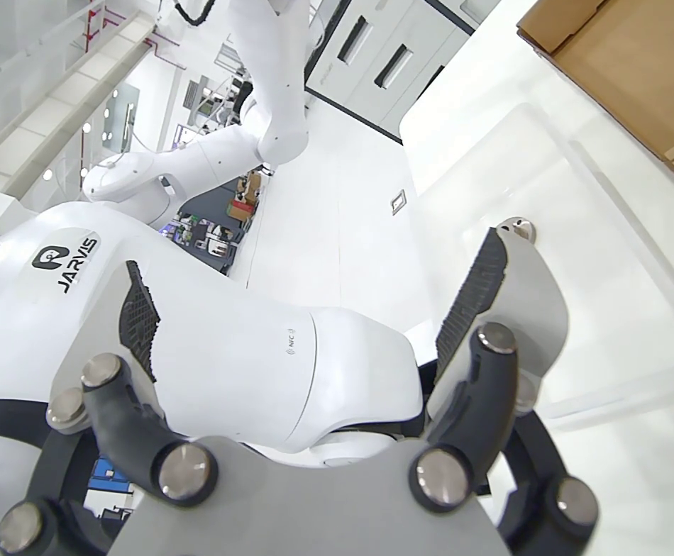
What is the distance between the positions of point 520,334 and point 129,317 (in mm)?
104

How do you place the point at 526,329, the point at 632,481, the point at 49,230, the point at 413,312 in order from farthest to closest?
the point at 413,312
the point at 49,230
the point at 632,481
the point at 526,329

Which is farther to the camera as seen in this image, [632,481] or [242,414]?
[242,414]

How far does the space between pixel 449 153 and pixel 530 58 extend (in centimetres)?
19.0

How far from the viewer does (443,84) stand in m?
0.698

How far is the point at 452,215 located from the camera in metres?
0.551

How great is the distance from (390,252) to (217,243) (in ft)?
11.480

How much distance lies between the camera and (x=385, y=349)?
0.549 metres

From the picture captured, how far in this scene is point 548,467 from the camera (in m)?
0.074

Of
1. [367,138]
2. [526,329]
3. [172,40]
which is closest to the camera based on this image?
[526,329]

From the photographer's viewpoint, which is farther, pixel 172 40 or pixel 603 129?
pixel 172 40

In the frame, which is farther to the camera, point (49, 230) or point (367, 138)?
point (367, 138)

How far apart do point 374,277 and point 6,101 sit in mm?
5342

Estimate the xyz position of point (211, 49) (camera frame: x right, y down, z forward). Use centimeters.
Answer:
(-211.8, -375.1, 511.7)

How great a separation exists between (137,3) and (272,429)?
7.277m

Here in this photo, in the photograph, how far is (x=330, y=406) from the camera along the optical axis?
0.479m

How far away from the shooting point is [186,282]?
0.434 m

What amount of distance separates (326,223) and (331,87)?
2.195m

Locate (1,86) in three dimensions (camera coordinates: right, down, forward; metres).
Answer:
(-4.236, -2.376, 3.635)

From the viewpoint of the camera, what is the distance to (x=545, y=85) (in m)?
0.455

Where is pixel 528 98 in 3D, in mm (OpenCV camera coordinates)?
(280, -262, 476)

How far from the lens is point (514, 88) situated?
50.5 cm

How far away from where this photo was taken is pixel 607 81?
1.222ft
